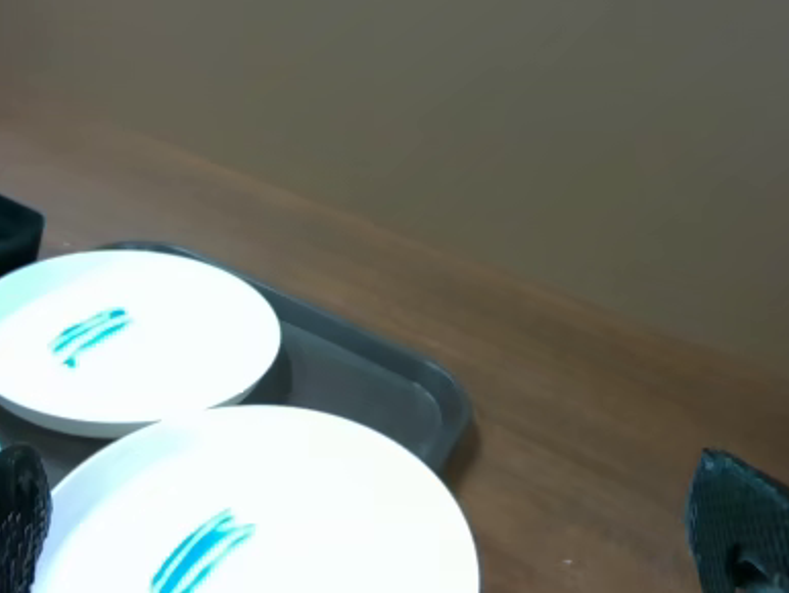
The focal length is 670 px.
TCP delta to the plate seen at (254, 504): 5.5 centimetres left / 17.7 centimetres down / 16.2 centimetres forward.
